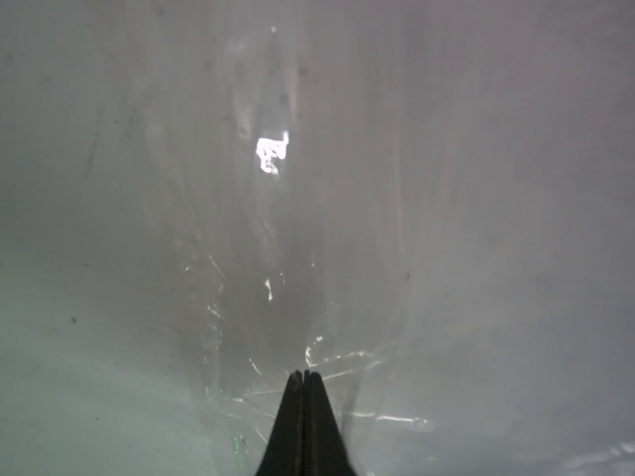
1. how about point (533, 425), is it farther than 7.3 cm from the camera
yes
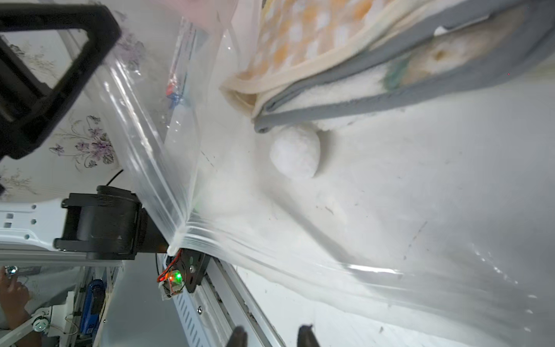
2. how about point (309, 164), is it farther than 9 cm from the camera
yes
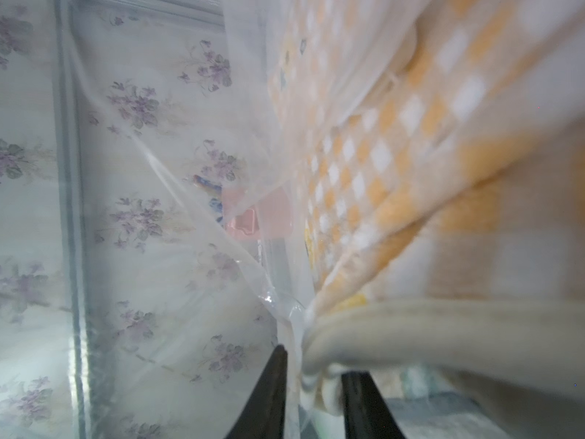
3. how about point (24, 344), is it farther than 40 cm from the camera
yes
